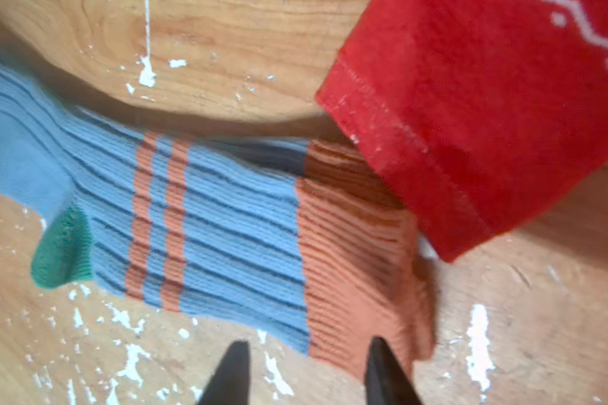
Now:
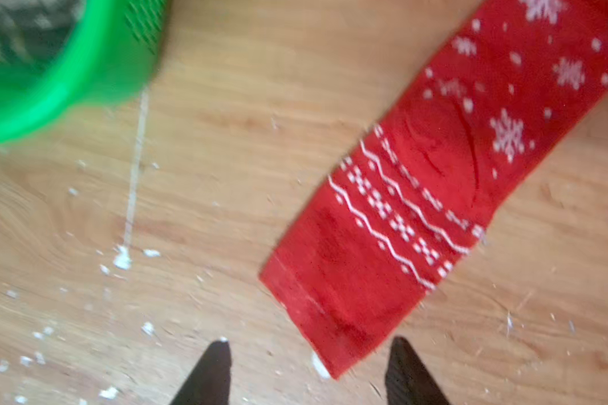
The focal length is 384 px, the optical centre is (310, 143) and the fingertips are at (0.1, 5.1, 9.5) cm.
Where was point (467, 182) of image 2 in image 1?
out of view
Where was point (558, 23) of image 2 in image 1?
out of view
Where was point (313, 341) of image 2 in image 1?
[410, 199]
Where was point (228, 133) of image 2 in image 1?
out of view
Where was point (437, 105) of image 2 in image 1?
out of view
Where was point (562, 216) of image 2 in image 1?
out of view
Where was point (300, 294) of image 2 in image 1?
[382, 119]
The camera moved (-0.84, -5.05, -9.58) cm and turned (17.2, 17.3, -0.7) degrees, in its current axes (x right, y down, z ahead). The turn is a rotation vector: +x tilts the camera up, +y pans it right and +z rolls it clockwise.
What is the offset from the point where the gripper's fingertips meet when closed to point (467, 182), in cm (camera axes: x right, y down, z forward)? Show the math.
Same point in image 1: out of view, so can't triangulate
Depth by eye ≈ 21.0 cm
Right of the camera = (x − centre x) × depth / focal length = (467 − 310) × 21.0 / 384 = 8.6 cm
Down from the camera = (y − centre y) × depth / focal length = (182 − 143) × 21.0 / 384 = 2.1 cm
From the fingertips = (right, down, depth) − fingertips = (8.6, 2.1, 21.0) − (0.1, 5.1, 9.5) = (8.5, -3.0, 11.5) cm
Between the fingers? no
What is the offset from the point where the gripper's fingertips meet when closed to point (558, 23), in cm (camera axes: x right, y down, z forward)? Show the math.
Same point in image 1: out of view, so can't triangulate
Depth by eye ≈ 21.4 cm
Right of the camera ≈ 13.9 cm
Down from the camera ≈ -6.3 cm
From the fingertips = (right, down, depth) − fingertips = (13.9, -6.3, 21.4) − (0.1, 5.1, 9.5) = (13.8, -11.4, 11.9) cm
Between the fingers? no
